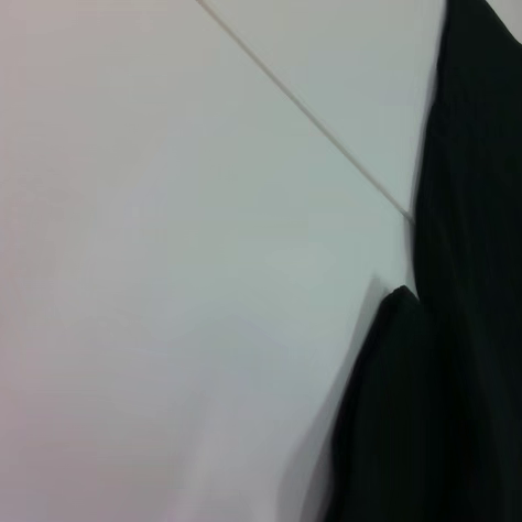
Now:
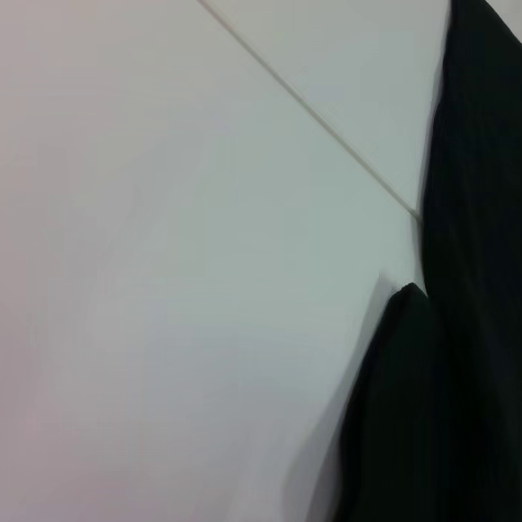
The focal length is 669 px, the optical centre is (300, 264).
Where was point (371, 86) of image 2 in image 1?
[367, 87]
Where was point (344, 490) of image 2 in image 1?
[336, 489]
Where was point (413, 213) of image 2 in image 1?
[406, 214]
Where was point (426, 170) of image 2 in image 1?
[419, 171]
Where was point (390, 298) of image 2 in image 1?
[382, 300]
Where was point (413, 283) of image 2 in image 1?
[405, 286]
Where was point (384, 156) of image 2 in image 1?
[379, 159]
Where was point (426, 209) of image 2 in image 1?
[418, 211]
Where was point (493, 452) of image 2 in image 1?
[479, 451]
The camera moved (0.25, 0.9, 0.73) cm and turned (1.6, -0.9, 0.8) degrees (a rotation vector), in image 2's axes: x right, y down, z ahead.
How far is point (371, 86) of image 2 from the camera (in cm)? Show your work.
In image 1: (367, 87)
Lens distortion: small
Without the rotation = (367, 87) rotated by (-1.6, 0.9, -0.8) degrees = (375, 106)
Parallax in y = 106 - 86 = 20 px
Pixels from centre = 106 - 264 = -158 px
Depth = (focal length * move down - pixels from centre * move ahead) / parallax = (669 * 0.9 - (-158) * 0.73) / 20 = (602.1 - (-115.34)) / 20 = 717.44 / 20 = 35.9 cm
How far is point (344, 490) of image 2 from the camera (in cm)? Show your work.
In image 1: (336, 489)
Lens distortion: small
Without the rotation = (336, 489) rotated by (-1.6, 0.9, -0.8) degrees = (350, 510)
Parallax in y = 510 - 490 = 20 px
Pixels from centre = 510 - 264 = 246 px
Depth = (focal length * move down - pixels from centre * move ahead) / parallax = (669 * 0.9 - 246 * 0.73) / 20 = (602.1 - 179.58) / 20 = 422.52 / 20 = 21.1 cm
